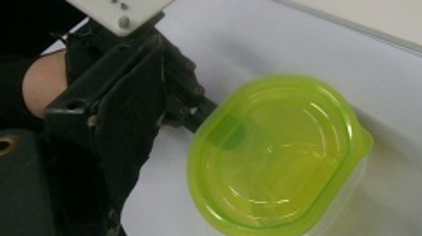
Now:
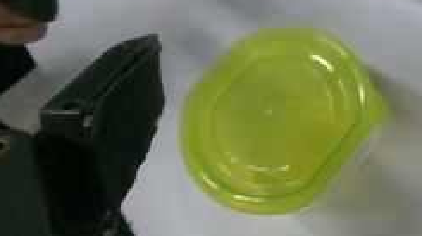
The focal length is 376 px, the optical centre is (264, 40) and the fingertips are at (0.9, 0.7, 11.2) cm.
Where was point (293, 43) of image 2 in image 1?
[292, 90]
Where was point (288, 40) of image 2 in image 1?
[287, 87]
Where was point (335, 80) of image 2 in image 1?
[328, 124]
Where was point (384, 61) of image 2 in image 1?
[375, 106]
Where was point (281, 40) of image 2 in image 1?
[282, 88]
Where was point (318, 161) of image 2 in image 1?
[312, 195]
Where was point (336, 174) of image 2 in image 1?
[328, 207]
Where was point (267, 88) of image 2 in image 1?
[267, 130]
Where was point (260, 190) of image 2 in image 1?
[260, 222]
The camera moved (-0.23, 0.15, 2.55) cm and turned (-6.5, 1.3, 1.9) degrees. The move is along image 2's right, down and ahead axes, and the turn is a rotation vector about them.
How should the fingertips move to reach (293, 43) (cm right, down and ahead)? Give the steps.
Same point in image 1: (292, 90)
Lens distortion: small
Without the rotation = (292, 90) rotated by (6.5, -1.3, -1.9) degrees = (284, 46)
Parallax in x = 284 − 293 = -9 px, too small to triangulate
Depth by eye ≈ 20.8 cm
Right of the camera = (x − centre x) × depth ÷ focal length = (293 − 264) × 20.8 ÷ 376 = 1.6 cm
Down from the camera = (y − centre y) × depth ÷ focal length = (43 − 40) × 20.8 ÷ 376 = 0.2 cm
Offset = (right, down, depth) − fingertips = (1.6, 0.2, 20.8) − (0.9, 0.7, 11.2) = (0.7, -0.5, 9.6) cm
Between the fingers? no
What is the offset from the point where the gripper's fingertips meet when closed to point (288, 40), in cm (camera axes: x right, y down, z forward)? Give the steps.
Same point in image 1: (287, 87)
Lens distortion: small
Without the rotation = (287, 87) rotated by (6.5, -1.3, -1.9) degrees = (279, 43)
Parallax in x = 279 − 288 = -9 px, too small to triangulate
Depth by eye ≈ 21.0 cm
Right of the camera = (x − centre x) × depth ÷ focal length = (288 − 264) × 21.0 ÷ 376 = 1.3 cm
Down from the camera = (y − centre y) × depth ÷ focal length = (40 − 40) × 21.0 ÷ 376 = 0.0 cm
Offset = (right, down, depth) − fingertips = (1.3, 0.0, 21.0) − (0.9, 0.7, 11.2) = (0.4, -0.7, 9.8) cm
Between the fingers? no
